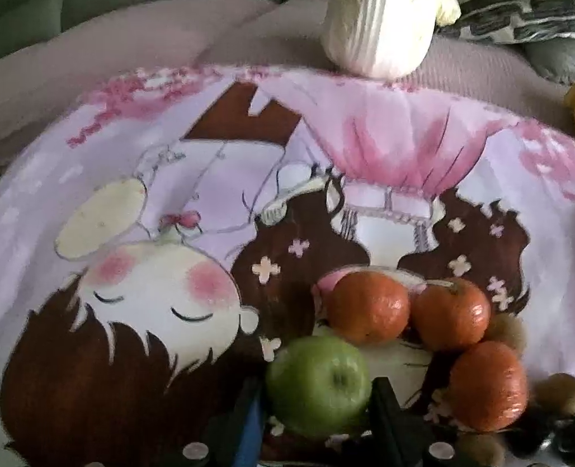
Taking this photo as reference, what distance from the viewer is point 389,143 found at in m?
0.255

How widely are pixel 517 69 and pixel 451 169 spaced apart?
33.2cm

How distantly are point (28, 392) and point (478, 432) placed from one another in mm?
225

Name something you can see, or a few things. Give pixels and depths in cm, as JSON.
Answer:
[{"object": "green fruit", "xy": [319, 385], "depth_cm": 10.1}]

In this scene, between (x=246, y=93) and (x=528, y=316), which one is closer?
(x=528, y=316)

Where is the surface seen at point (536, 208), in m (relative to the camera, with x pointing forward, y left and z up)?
(0.214, -0.188, 0.029)

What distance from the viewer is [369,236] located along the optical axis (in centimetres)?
19.6

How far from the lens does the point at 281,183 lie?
0.715ft

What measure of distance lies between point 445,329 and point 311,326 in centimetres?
6.5

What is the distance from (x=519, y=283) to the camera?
17.6 cm

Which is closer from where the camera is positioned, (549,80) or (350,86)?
(350,86)

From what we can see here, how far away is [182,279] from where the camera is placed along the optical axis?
0.172 metres

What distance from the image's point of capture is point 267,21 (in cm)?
51.0

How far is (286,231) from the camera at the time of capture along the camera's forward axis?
19.5cm

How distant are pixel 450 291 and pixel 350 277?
0.158 feet

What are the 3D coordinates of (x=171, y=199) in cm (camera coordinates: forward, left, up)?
(20.8, 7.3, 2.3)

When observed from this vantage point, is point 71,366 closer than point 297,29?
Yes

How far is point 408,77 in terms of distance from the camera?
1.198 feet
